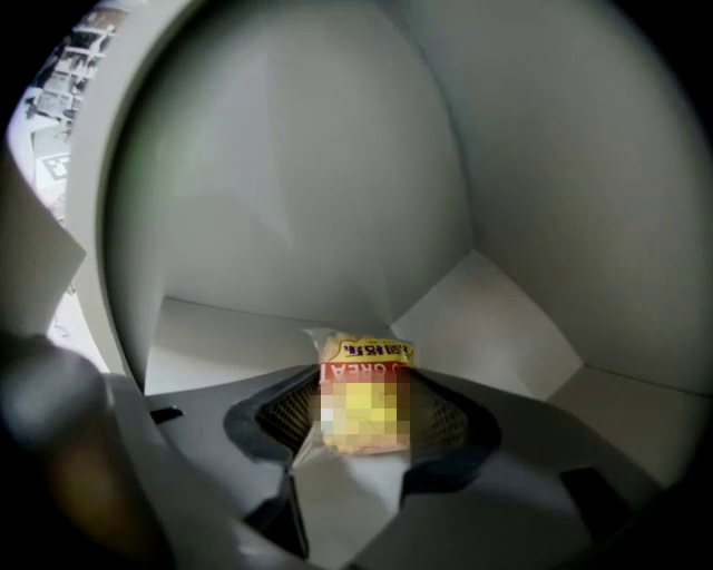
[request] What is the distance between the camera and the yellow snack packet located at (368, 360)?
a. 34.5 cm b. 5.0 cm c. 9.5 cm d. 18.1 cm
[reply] c
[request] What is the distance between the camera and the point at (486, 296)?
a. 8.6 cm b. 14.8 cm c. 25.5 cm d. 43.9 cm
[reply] c
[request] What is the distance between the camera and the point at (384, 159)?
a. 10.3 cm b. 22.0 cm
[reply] a
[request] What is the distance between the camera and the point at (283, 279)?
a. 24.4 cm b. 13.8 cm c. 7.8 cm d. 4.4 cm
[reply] b
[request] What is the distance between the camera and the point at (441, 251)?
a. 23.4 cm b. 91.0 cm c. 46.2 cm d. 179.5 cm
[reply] a
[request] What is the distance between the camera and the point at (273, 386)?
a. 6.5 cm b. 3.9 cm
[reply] a
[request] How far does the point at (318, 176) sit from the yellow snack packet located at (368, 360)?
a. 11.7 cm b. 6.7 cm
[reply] a
